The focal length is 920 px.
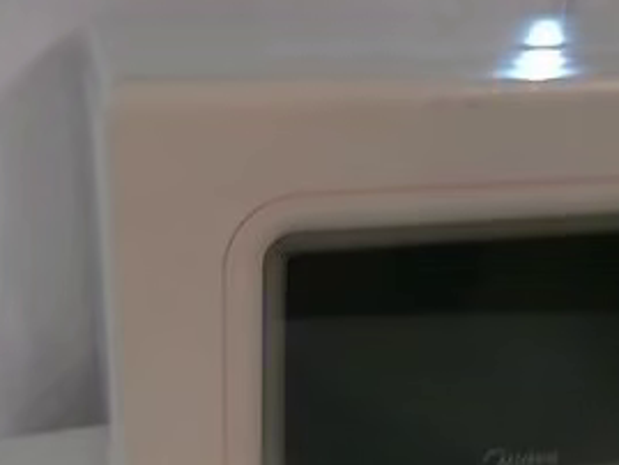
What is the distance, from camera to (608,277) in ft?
1.225

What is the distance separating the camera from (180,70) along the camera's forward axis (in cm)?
32.4

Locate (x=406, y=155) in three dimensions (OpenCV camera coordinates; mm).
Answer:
(34, -27, 324)

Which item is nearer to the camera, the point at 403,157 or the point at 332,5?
the point at 403,157

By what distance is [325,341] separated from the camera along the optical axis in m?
0.347

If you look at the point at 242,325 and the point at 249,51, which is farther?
the point at 249,51

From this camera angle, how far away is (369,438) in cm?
36.8

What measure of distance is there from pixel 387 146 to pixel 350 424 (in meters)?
0.115

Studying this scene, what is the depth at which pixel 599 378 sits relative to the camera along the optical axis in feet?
1.283

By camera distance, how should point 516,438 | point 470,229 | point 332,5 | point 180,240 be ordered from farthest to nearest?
1. point 332,5
2. point 516,438
3. point 470,229
4. point 180,240

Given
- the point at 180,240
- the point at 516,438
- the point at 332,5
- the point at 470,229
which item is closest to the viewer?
the point at 180,240

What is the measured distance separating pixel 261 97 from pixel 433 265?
96 millimetres

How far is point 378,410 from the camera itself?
0.365 meters

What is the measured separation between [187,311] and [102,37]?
21.7 cm

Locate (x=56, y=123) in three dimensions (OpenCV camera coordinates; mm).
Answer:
(-162, -70, 581)

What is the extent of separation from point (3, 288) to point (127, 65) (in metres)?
0.306

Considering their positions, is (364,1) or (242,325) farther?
(364,1)

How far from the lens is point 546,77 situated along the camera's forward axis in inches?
13.24

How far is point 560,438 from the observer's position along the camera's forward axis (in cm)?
39.6

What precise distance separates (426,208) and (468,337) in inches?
2.48

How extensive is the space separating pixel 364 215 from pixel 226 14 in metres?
0.316

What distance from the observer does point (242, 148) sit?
307 mm

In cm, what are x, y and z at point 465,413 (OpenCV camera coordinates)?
(6.4, 7.5, 37.8)
